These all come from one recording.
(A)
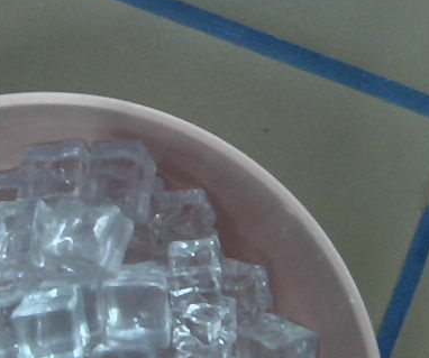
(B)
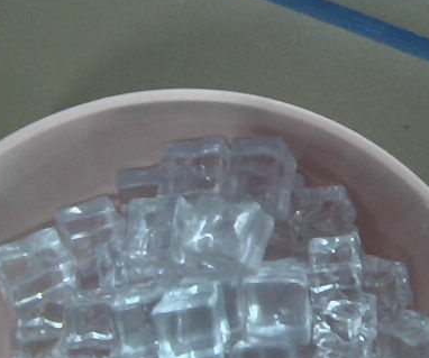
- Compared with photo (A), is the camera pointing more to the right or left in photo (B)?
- left
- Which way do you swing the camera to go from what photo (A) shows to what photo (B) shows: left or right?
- left
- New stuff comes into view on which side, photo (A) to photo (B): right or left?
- left
